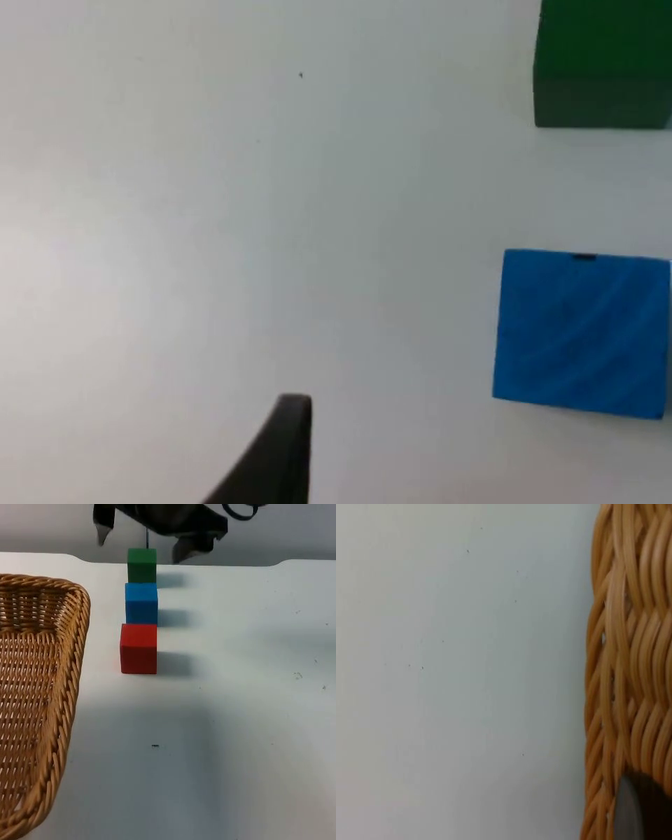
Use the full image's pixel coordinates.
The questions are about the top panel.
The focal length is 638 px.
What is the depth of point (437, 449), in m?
0.260
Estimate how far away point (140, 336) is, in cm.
31.6
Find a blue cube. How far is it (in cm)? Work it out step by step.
Pixel: (583, 334)
Endpoints: (578, 410), (590, 254)
Size in the image = sqrt((590 - 578)^2 + (410 - 254)^2) = 156 px
True size: about 4.8 cm
Distance = focal length * true size / size in the image = 638 * 4.8 / 156 = 19.6 cm
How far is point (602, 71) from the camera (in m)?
0.222
